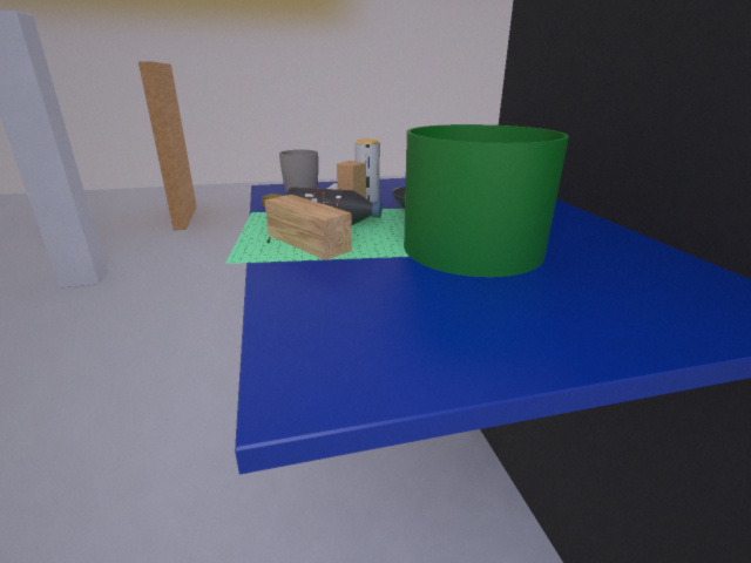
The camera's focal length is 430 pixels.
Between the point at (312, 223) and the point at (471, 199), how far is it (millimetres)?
239
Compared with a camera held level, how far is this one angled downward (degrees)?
26
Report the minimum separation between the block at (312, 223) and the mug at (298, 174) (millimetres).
214
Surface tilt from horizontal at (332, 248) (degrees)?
90
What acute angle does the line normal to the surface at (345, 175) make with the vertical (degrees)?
90
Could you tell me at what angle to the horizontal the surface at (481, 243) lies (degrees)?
89
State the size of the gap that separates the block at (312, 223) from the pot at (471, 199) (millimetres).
85
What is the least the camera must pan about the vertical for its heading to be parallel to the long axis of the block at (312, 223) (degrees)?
45
